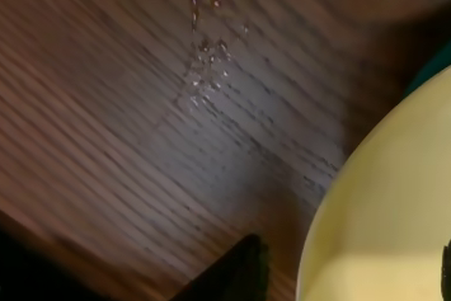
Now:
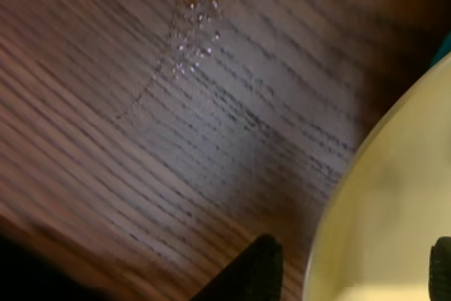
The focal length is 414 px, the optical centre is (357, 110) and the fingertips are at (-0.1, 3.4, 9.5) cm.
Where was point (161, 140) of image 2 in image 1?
[175, 162]
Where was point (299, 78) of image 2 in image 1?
[294, 109]
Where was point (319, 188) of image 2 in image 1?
[311, 203]
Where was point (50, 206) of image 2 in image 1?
[72, 221]
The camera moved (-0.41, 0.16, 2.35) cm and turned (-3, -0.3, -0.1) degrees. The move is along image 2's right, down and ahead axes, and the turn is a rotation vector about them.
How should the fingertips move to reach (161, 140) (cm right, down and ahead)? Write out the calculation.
Same point in image 1: (175, 162)
Lens distortion: small
Without the rotation = (175, 162) rotated by (3, 0.3, 0.1) degrees = (178, 140)
Disparity in x = 178 - 161 = 17 px
Pixels from centre = 178 - 357 = -179 px
Depth = (focal length × move right - pixels from centre × move ahead) / disparity = (414 × (-0.41) - (-179) × 2.35) / 17 = (-169.74 - (-420.65)) / 17 = 250.91 / 17 = 14.8 cm
Right of the camera = (x - centre x) × depth / focal length = (161 - 357) × 14.8 / 414 = -7.0 cm
Down from the camera = (y - centre y) × depth / focal length = (140 - 110) × 14.8 / 414 = 1.1 cm
From the fingertips = (right, down, depth) - fingertips = (-7.0, 1.1, 14.8) - (-0.1, 3.4, 9.5) = (-6.9, -2.3, 5.3) cm
Between the fingers? no
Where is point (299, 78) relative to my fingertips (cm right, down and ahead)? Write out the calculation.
Same point in image 1: (294, 109)
Lens distortion: small
Without the rotation = (294, 109) rotated by (3, 0.3, 0.1) degrees = (296, 87)
Disparity in y = 87 - 78 = 9 px, too small to triangulate
Depth ≈ 12.8 cm
Right of the camera = (x - centre x) × depth / focal length = (299 - 357) × 12.8 / 414 = -1.8 cm
Down from the camera = (y - centre y) × depth / focal length = (78 - 110) × 12.8 / 414 = -1.0 cm
From the fingertips = (right, down, depth) - fingertips = (-1.8, -1.0, 12.8) - (-0.1, 3.4, 9.5) = (-1.7, -4.4, 3.3) cm
Between the fingers? no
